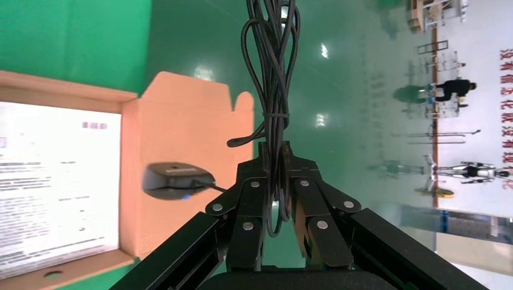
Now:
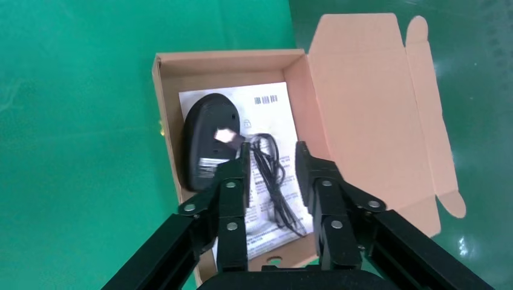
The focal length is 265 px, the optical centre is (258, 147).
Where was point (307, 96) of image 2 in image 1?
[132, 133]
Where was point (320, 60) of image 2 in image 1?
[150, 106]
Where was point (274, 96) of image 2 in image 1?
[104, 124]
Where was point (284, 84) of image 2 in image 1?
[118, 115]
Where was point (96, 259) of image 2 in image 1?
out of view
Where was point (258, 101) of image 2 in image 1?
[85, 126]
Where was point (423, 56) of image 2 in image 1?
[246, 122]
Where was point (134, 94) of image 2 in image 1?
out of view
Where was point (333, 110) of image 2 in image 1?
[152, 150]
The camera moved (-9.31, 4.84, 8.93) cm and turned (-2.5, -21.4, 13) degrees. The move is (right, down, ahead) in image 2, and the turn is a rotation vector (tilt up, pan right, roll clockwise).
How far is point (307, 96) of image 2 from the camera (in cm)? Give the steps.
In image 1: (132, 133)
Lens distortion: small
With the camera's turn undone = (132, 133) rotated by (2.5, 21.4, -13) degrees = (237, 139)
Disparity in x = 237 − 307 = -70 px
Pixels from centre = 237 − 258 = -21 px
Depth = (focal length × move right − pixels from centre × move ahead) / disparity = (265 × (-9.31) − (-21) × 8.93) / (-70) = (-2467.15 − (-187.53)) / (-70) = -2279.62 / (-70) = 32.6 cm
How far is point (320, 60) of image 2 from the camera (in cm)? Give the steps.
In image 1: (150, 106)
Lens distortion: small
With the camera's turn undone = (150, 106) rotated by (2.5, 21.4, -13) degrees = (246, 111)
Disparity in x = 246 − 320 = -74 px
Pixels from centre = 246 − 258 = -12 px
Depth = (focal length × move right − pixels from centre × move ahead) / disparity = (265 × (-9.31) − (-12) × 8.93) / (-74) = (-2467.15 − (-107.16)) / (-74) = -2359.99 / (-74) = 31.9 cm
